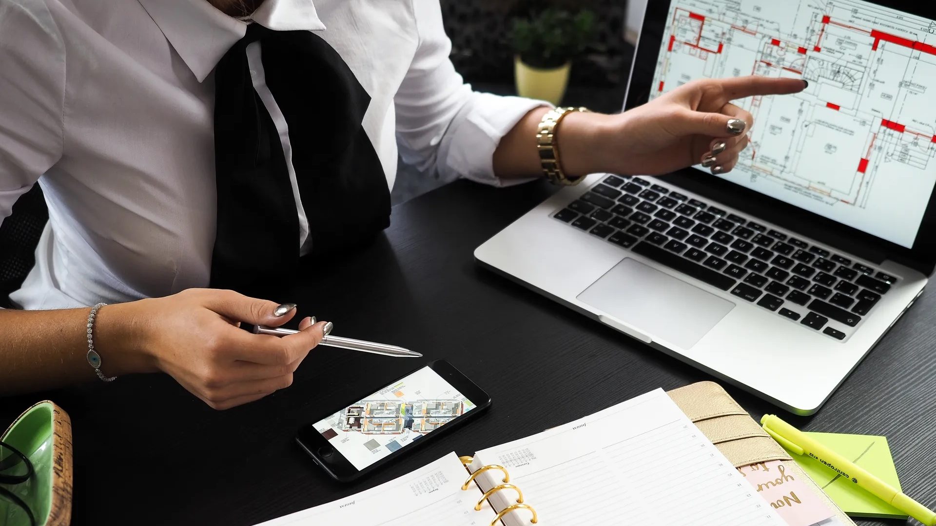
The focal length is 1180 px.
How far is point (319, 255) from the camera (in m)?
0.964
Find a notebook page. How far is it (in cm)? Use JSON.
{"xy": [626, 471], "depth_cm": 75.9}
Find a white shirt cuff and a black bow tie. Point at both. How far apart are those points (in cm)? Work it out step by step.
White shirt cuff: pixel (481, 137), depth ≈ 105.3 cm
Black bow tie: pixel (316, 162), depth ≈ 91.4 cm
Gap across the image ≈ 13.5 cm
Depth gap = 105.3 − 91.4 = 13.9 cm
Distance = √(gap across the image² + depth gap²) = √(13.5² + 13.9²) = 19.4 cm
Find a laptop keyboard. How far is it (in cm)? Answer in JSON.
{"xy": [730, 253], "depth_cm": 94.5}
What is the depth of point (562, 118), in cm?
102.8
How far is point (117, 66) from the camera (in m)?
0.826
